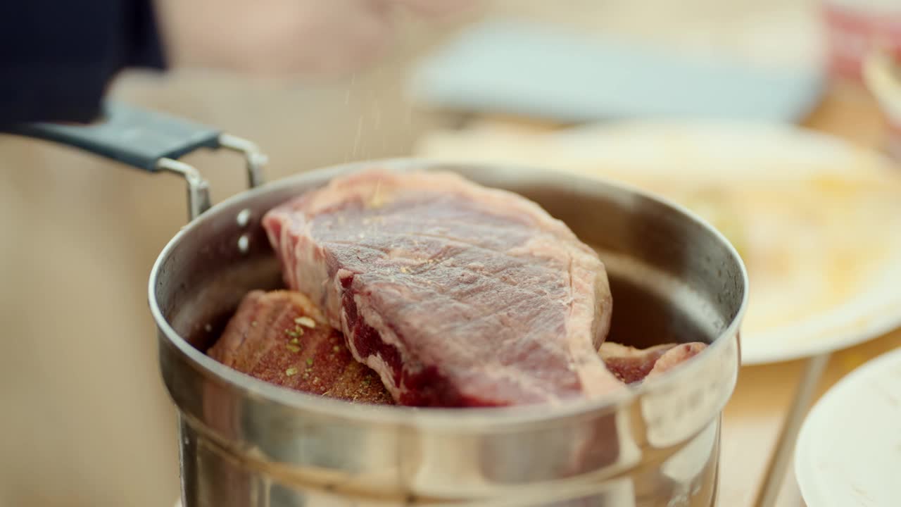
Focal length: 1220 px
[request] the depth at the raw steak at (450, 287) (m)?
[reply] I'd say 0.459 metres.
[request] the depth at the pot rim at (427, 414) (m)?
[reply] I'd say 0.362 metres.
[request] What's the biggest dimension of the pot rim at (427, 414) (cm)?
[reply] 17.4 centimetres end to end.
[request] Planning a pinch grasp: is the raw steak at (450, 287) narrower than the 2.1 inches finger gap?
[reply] no
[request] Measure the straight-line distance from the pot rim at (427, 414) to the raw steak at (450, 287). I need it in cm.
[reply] Somewhere around 10.3 centimetres.
